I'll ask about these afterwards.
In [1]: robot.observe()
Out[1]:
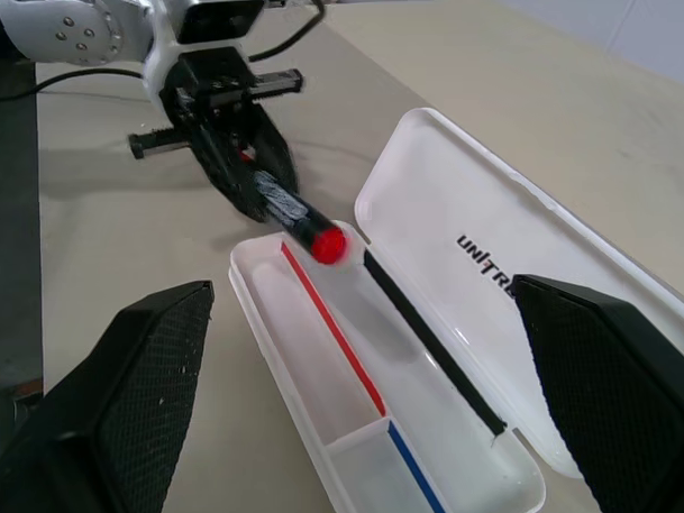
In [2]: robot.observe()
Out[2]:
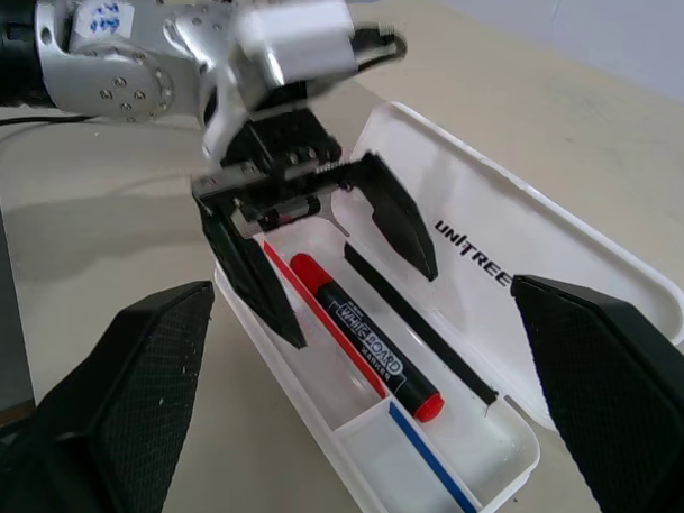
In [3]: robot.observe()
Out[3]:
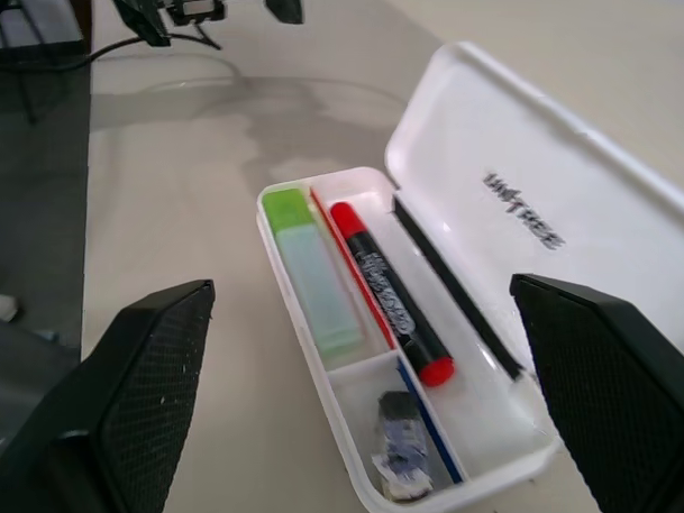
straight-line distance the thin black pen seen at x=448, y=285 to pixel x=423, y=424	3.4 in.
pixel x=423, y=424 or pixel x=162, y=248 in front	Pixel x=423, y=424.
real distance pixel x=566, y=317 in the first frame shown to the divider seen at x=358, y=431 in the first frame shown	6.1 in.
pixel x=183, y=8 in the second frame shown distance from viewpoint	9.0 in.
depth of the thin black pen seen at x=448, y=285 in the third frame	10.1 in.
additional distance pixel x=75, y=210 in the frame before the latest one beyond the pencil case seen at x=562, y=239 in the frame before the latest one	4.0 in.
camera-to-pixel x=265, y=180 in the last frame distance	12.8 in.
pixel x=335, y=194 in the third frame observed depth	12.1 in.
